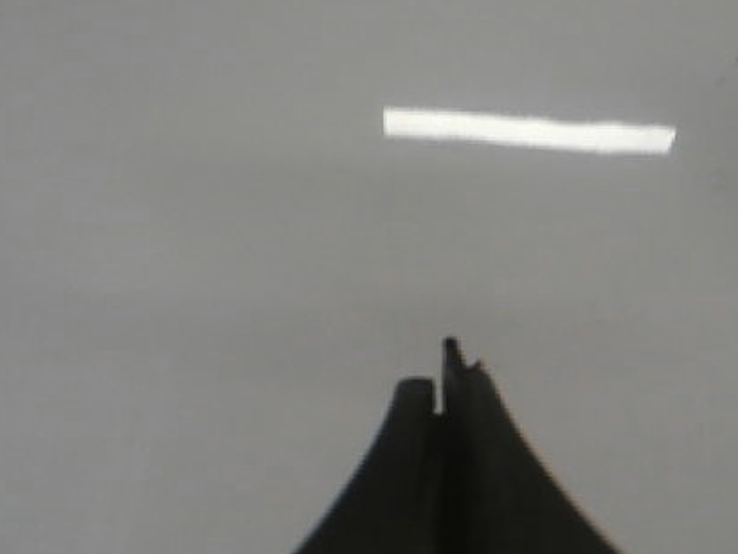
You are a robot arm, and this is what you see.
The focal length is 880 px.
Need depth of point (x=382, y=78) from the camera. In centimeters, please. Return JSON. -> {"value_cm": 39.0}
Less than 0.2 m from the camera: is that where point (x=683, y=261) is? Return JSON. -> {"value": false}
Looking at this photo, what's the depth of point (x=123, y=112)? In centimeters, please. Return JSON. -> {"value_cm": 39.9}
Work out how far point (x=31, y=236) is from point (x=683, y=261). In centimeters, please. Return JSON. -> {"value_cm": 29.1}
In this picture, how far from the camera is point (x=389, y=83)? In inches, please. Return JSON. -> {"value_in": 15.3}
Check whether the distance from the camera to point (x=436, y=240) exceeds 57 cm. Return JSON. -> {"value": false}
